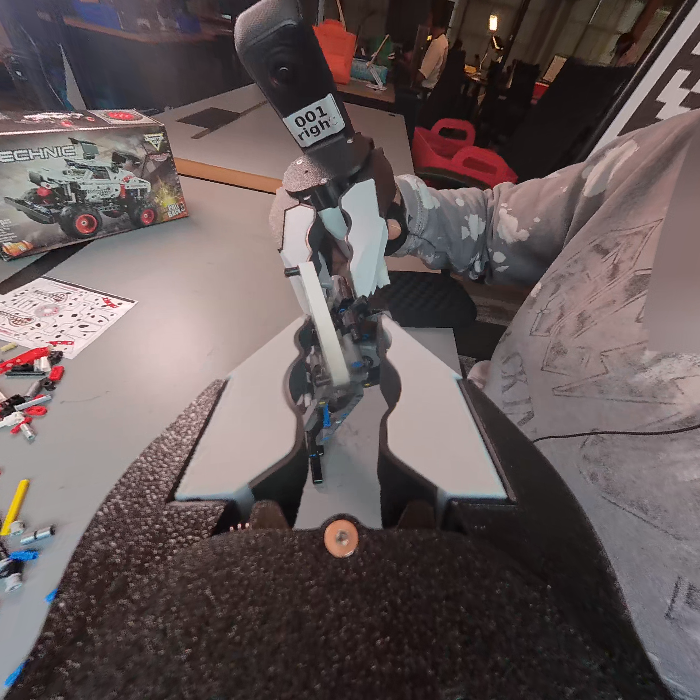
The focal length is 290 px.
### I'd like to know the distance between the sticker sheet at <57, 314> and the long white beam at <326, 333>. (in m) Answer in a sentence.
The distance from the sticker sheet at <57, 314> to the long white beam at <326, 333> is 0.409 m.

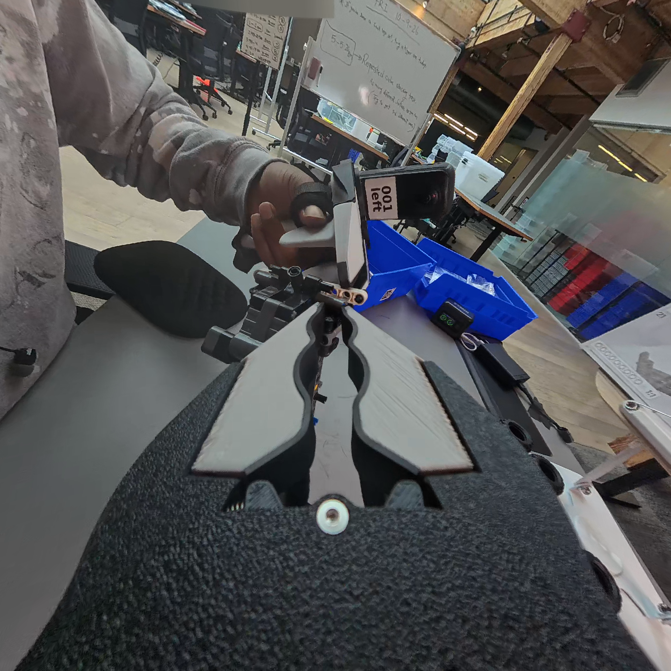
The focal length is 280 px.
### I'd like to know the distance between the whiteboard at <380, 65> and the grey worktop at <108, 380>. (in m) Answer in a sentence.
The distance from the whiteboard at <380, 65> to the grey worktop at <108, 380> is 2.530 m.

